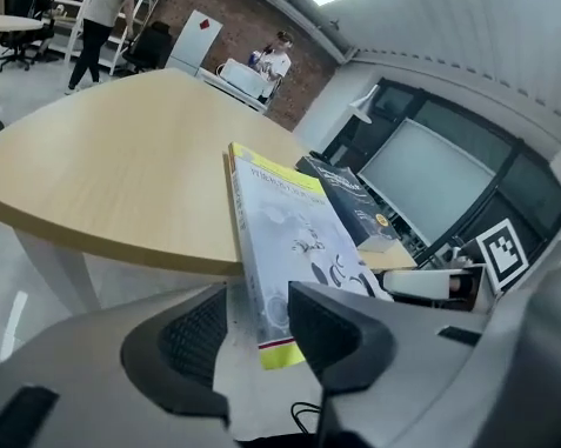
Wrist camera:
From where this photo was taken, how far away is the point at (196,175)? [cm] About 17.8 cm.
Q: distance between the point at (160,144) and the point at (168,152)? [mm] Looks like 18 mm.
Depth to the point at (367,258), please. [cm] It's 31.6 cm away.
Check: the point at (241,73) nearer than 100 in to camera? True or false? true
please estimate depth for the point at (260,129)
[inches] 22.1 in.
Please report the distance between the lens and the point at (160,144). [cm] About 16.9 cm.
